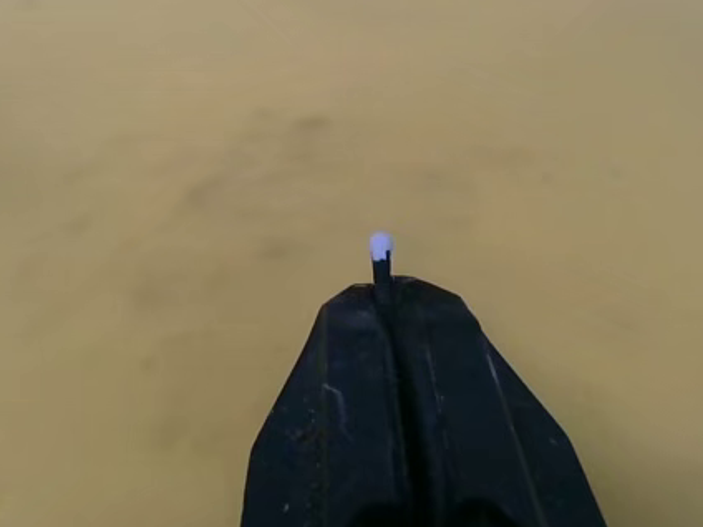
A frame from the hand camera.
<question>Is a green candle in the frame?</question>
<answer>no</answer>
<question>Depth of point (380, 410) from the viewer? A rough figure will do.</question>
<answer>The camera is 3 inches from point (380, 410).</answer>
